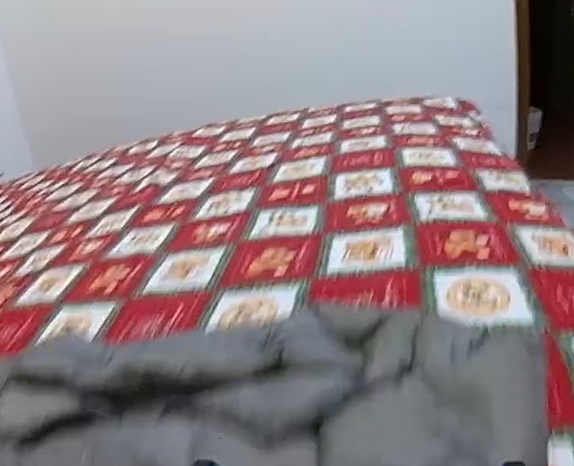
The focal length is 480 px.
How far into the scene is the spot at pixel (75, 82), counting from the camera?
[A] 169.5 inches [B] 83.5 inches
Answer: [B]
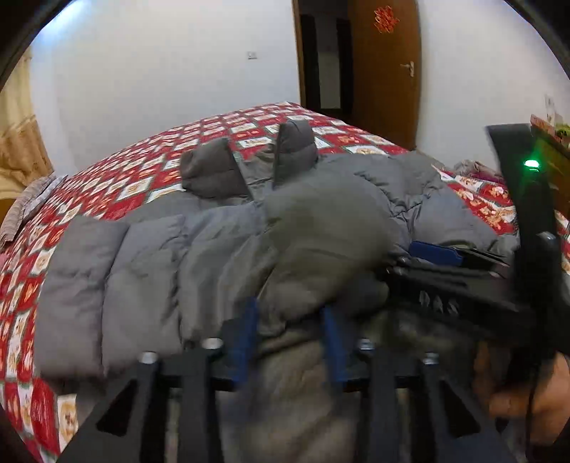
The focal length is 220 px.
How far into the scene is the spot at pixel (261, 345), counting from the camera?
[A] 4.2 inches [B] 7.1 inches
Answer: [A]
